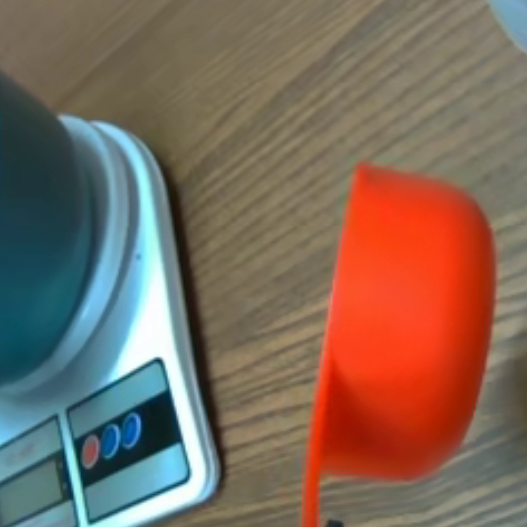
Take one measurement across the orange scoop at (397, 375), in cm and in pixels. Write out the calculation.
Real size ≈ 2.9 cm
Opposite edges: (322, 363), (479, 388)
Apparent size = √((479 − 322)² + (388 − 363)²) = 159 px
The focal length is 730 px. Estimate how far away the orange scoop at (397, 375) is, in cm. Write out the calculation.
Depth = focal length × real size / apparent size = 730 × 2.9 / 159 = 13.3 cm
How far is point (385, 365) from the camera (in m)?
0.123
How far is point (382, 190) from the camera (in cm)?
13.3
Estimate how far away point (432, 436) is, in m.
0.129
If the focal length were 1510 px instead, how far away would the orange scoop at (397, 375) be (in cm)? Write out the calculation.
Depth = focal length × real size / apparent size = 1510 × 2.9 / 159 = 27.5 cm
